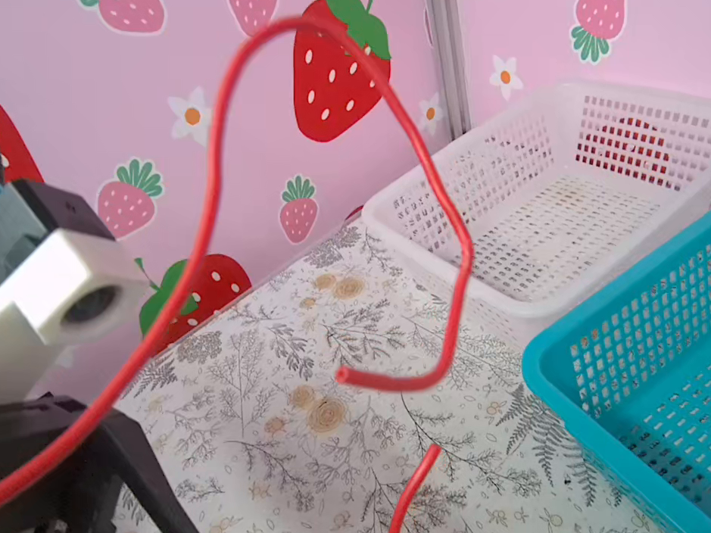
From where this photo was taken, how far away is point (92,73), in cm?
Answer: roughly 57.3 centimetres
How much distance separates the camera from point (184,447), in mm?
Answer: roughly 525 millimetres
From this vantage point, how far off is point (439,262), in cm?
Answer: roughly 45.7 centimetres
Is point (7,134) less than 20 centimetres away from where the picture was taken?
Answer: no
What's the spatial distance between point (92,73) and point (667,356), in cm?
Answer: roughly 62.5 centimetres
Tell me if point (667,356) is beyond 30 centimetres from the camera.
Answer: yes
